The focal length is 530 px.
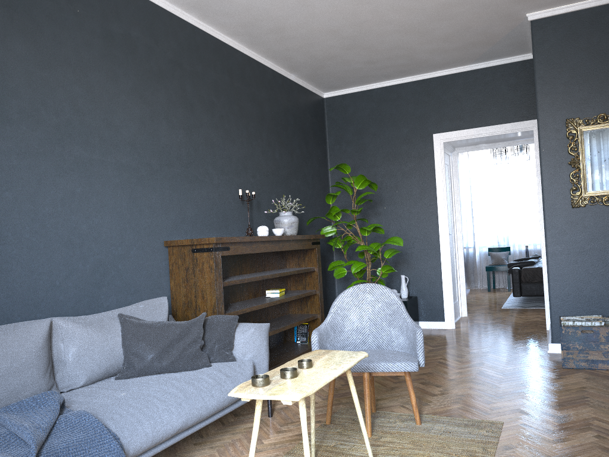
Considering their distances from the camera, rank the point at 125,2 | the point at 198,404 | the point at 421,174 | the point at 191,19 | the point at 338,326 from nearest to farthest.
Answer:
the point at 198,404
the point at 338,326
the point at 125,2
the point at 191,19
the point at 421,174

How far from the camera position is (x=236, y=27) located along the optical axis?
459 centimetres

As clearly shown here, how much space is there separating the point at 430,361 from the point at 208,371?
92.0 inches

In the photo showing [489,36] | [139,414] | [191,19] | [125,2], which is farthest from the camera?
[489,36]

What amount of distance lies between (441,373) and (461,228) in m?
3.22

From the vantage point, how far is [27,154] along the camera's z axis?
2.90m

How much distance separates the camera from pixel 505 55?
18.8 feet

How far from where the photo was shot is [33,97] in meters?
2.96

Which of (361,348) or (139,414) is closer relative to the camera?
(139,414)

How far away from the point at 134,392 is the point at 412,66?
4755 millimetres

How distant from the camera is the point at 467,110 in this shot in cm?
603

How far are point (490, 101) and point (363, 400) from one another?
3.91 meters

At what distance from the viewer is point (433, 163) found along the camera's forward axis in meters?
6.21

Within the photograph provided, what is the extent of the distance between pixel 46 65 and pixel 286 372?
228cm

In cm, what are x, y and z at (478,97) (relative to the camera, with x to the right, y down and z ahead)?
(197, -158, 598)

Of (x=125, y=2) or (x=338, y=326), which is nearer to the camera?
(x=338, y=326)

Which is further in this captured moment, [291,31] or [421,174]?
[421,174]

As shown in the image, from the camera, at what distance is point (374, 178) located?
6524mm

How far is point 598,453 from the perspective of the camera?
8.28 feet

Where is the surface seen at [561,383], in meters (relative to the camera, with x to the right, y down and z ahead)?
(1.80, 1.03, 3.70)

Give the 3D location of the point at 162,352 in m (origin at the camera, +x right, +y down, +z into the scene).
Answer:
(-0.77, 0.63, 2.86)

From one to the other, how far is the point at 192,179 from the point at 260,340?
1572mm

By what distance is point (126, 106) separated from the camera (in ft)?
11.8
